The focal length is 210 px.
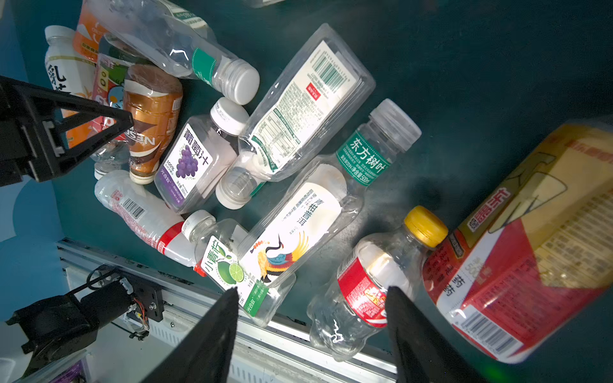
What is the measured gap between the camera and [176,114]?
289mm

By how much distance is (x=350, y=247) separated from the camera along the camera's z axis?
0.791 ft

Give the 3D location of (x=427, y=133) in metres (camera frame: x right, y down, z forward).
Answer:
(0.106, -0.035, 0.192)

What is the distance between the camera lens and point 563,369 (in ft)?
0.599

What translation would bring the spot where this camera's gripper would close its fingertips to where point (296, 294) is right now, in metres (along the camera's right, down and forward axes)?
(-0.014, 0.095, 0.188)

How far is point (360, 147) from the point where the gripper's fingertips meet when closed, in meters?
0.112

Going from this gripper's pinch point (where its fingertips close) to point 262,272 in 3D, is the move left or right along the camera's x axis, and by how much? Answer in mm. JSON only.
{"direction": "left", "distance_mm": 44}

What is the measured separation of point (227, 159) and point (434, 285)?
231 mm

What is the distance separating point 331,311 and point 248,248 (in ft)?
0.313

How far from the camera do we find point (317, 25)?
213mm

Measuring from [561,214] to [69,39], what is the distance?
1.935ft

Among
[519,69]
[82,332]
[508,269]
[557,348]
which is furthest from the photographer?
[82,332]

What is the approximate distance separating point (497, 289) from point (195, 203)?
0.302 metres

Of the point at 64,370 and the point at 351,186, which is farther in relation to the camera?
the point at 64,370

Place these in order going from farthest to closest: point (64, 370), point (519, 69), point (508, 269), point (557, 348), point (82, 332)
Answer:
point (64, 370)
point (82, 332)
point (557, 348)
point (519, 69)
point (508, 269)

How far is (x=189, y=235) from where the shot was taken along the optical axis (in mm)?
282

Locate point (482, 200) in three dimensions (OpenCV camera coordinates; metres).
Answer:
(0.150, 0.020, 0.184)

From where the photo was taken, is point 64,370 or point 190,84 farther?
point 64,370

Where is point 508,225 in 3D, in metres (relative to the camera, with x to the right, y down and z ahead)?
(0.125, 0.029, 0.134)

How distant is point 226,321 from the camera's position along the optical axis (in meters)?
0.085

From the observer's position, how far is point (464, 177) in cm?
18.6

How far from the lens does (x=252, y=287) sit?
25.4cm

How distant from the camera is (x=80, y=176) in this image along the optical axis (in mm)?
460

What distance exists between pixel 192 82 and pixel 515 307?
0.380m

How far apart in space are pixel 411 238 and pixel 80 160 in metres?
0.296

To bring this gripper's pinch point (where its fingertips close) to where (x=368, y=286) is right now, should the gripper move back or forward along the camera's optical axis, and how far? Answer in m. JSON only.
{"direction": "forward", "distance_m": 0.081}

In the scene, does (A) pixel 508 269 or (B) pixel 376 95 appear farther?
(B) pixel 376 95
